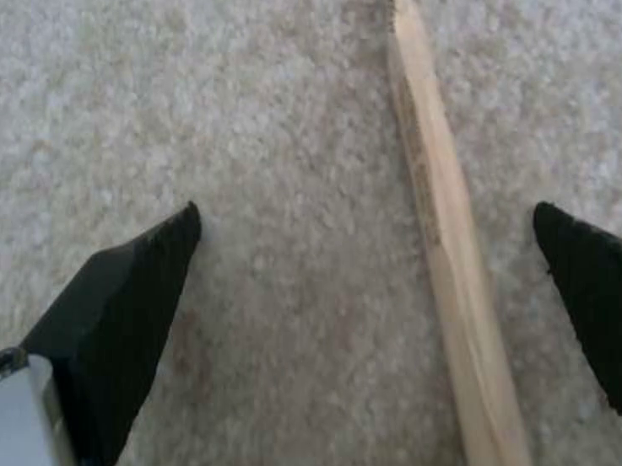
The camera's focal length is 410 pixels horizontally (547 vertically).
How far does the thin wooden stick near x=436, y=196 lie from the point of view of this shot? A rough figure will do. -> In this image, the depth of the thin wooden stick near x=436, y=196 is roughly 10cm.
For this image, determine the depth of the spot at pixel x=56, y=445. A rough figure will do. -> The distance from the camera to the spot at pixel x=56, y=445 is 7cm.
How far from the camera would you say the spot at pixel x=314, y=459 is? A rough figure will do. -> In camera coordinates, the spot at pixel x=314, y=459 has a depth of 9cm.
